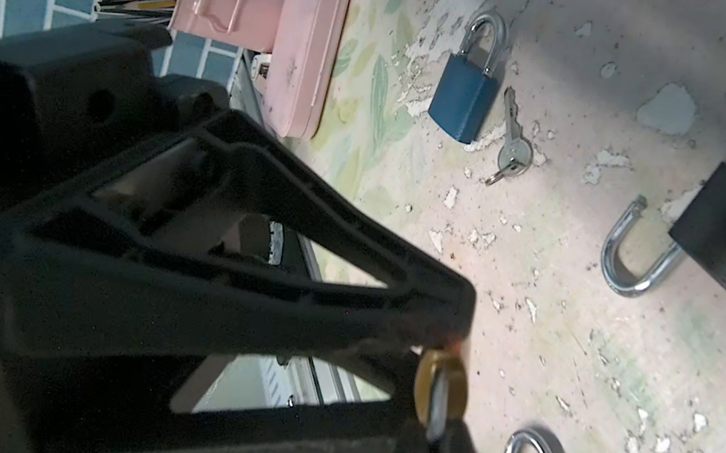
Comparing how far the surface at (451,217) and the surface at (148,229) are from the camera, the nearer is the surface at (148,229).
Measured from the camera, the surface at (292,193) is 0.123 metres away.
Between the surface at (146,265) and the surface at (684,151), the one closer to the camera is the surface at (146,265).
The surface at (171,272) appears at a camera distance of 0.089 metres.
